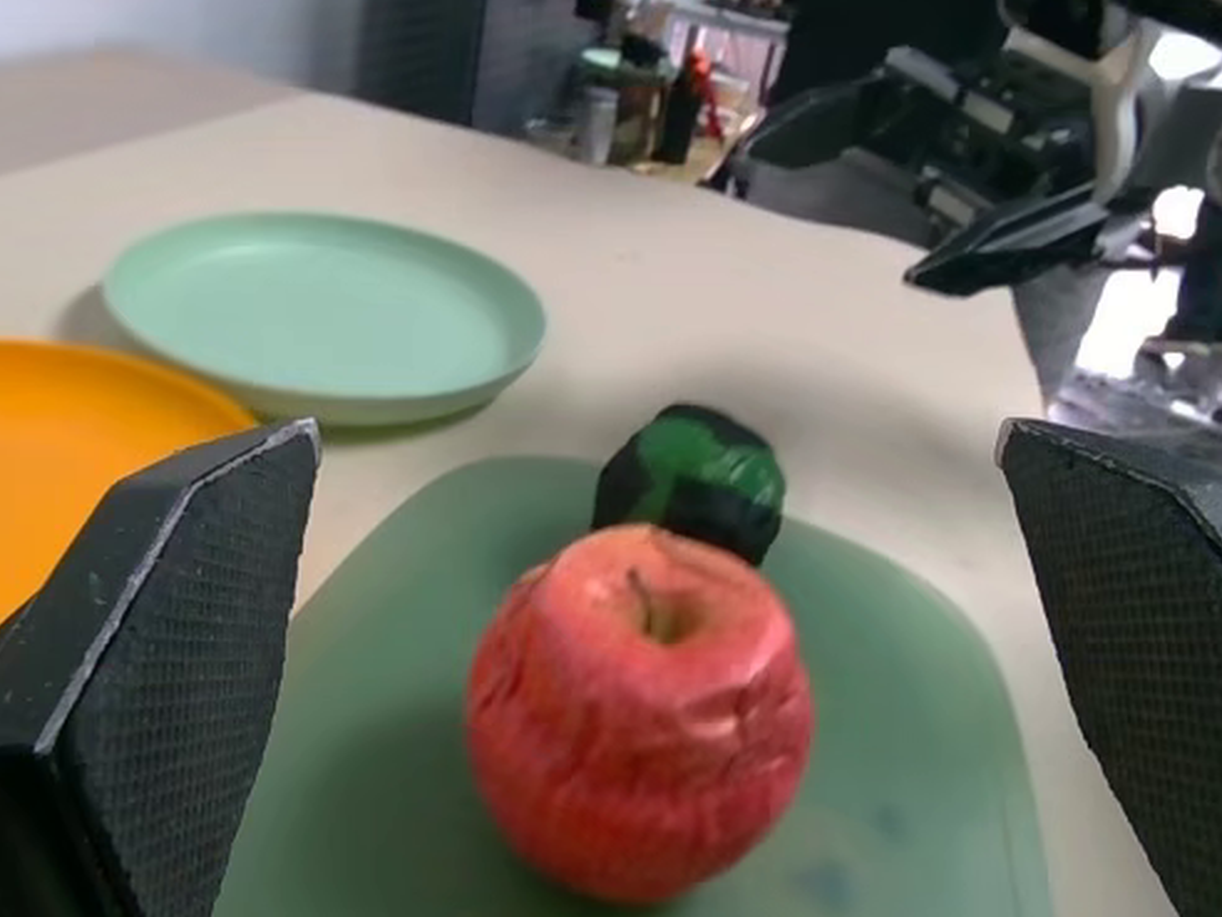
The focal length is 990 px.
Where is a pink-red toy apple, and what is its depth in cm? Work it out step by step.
Location: (637, 709)
Opposite edges: (554, 558), (725, 869)
Size in the image = √((725 − 554)² + (869 − 558)²) = 355 px
True size ≈ 7.2 cm
Distance from the camera = focal length × true size / size in the image = 990 × 7.2 / 355 = 20.1 cm
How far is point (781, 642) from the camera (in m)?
0.206
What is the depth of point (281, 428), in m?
0.092
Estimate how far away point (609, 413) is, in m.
0.429
